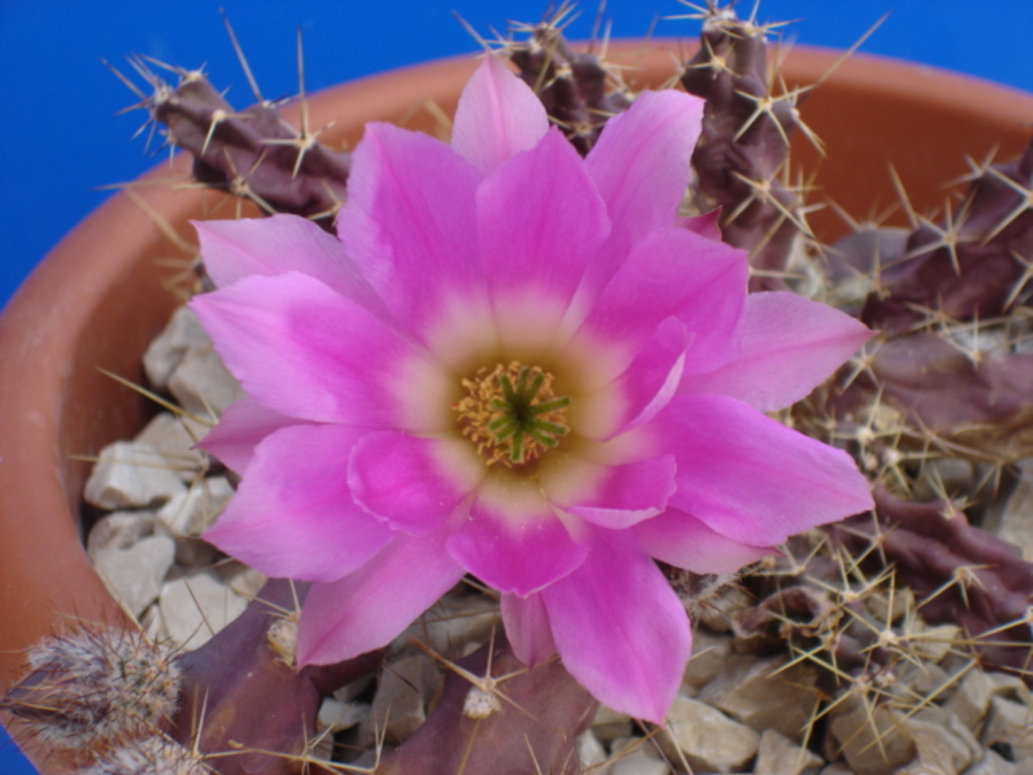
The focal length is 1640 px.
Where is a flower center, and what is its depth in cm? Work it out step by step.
Location: (512, 414)
Opposite edges: (455, 406), (568, 428)
Span in pixels = √((568 − 455)² + (428 − 406)²) = 115 px
True span ≈ 1.3 cm
Depth = focal length × true span ÷ span in pixels = 1640 × 1.3 ÷ 115 = 18.5 cm
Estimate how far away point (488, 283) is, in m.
0.185
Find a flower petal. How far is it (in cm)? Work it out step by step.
Location: (309, 351)
Opposite edges: (196, 297), (399, 393)
Span in pixels = √((399 − 196)² + (393 − 297)²) = 225 px
True span ≈ 2.4 cm
Depth = focal length × true span ÷ span in pixels = 1640 × 2.4 ÷ 225 = 17.5 cm
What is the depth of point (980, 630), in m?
0.212
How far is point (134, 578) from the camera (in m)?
0.233
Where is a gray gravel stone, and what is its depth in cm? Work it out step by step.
Location: (764, 693)
Opposite edges: (704, 687), (814, 703)
Span in pixels = √((814 − 704)² + (703 − 687)²) = 111 px
True span ≈ 1.5 cm
Depth = focal length × true span ÷ span in pixels = 1640 × 1.5 ÷ 111 = 22.2 cm
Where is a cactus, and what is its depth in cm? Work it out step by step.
Location: (246, 146)
Opposite edges: (117, 71), (341, 202)
Span in pixels = √((341 − 117)² + (202 − 71)²) = 259 px
True span ≈ 3.4 cm
Depth = focal length × true span ÷ span in pixels = 1640 × 3.4 ÷ 259 = 21.5 cm
